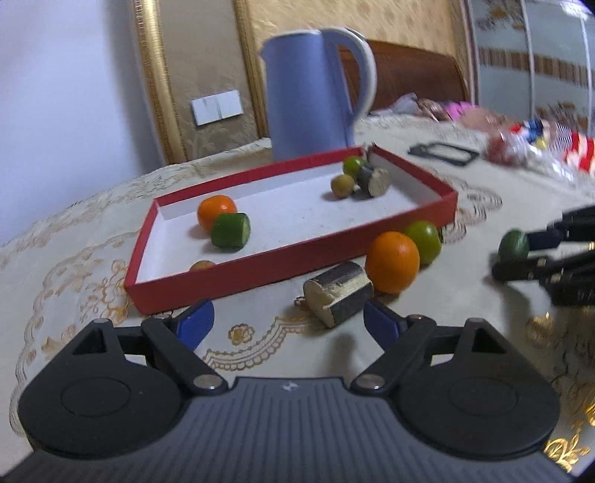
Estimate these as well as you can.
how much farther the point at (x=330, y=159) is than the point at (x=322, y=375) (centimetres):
23.9
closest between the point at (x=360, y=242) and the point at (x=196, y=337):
point at (x=196, y=337)
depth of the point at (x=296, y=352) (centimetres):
16.4
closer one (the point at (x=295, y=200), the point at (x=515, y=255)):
point at (x=515, y=255)
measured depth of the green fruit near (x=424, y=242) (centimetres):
19.9
